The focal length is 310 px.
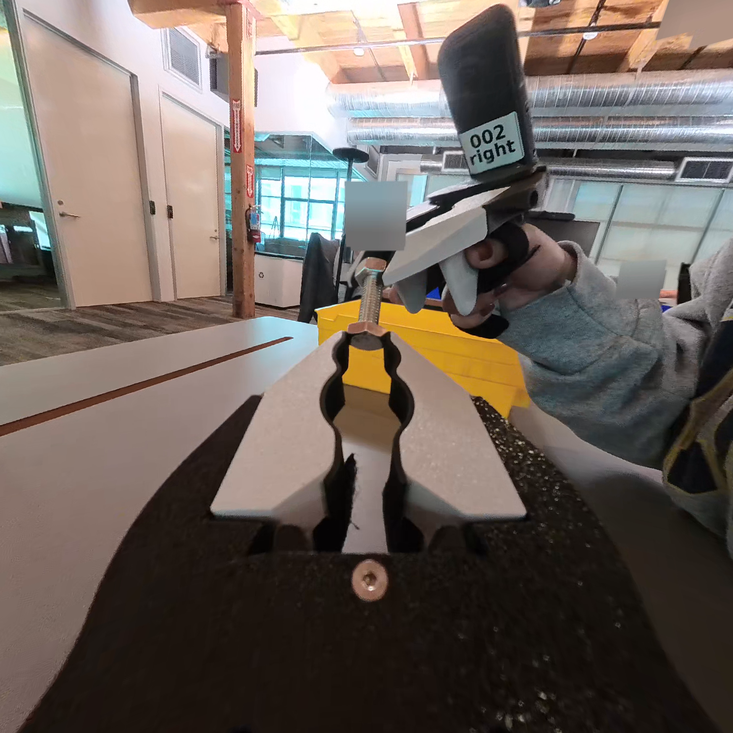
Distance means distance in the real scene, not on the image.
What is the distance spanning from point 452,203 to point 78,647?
0.247 meters

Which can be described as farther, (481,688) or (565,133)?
(565,133)

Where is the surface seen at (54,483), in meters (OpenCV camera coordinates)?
(-0.220, 0.083, 0.217)

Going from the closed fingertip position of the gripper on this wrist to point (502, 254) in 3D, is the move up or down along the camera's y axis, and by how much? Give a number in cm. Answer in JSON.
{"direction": "up", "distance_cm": 4.9}

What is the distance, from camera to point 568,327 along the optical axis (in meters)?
0.246

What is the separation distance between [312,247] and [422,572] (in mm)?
2296

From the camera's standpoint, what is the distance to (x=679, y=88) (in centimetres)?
316.9

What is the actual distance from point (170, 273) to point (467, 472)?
4.973 meters

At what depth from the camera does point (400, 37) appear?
11.154 feet

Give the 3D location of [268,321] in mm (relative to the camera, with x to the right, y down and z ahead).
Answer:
(-252, -116, 794)

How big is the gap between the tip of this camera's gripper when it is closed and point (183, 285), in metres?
5.085

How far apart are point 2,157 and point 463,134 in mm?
4223

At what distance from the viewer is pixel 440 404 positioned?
92 millimetres

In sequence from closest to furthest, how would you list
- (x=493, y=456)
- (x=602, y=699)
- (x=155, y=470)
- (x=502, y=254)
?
(x=602, y=699)
(x=493, y=456)
(x=502, y=254)
(x=155, y=470)

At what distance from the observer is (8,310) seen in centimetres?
287.9

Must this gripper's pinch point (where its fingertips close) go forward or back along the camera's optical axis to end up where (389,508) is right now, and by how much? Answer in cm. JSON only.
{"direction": "forward", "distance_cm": 8.0}

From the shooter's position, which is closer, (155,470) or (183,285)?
(155,470)

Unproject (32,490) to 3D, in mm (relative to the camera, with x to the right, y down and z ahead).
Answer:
(-227, 84, 209)

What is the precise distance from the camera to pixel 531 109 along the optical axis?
3761 millimetres

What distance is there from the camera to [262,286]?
4612mm

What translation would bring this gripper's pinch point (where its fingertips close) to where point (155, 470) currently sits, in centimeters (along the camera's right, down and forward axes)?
(-16.6, 9.7, 8.9)

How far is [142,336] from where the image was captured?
2.617m

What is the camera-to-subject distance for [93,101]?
3.017 meters

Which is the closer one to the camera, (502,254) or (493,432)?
(493,432)

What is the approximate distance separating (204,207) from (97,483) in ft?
17.270

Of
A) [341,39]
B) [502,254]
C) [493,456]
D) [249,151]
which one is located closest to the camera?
[493,456]

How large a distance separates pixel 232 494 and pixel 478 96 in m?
0.260
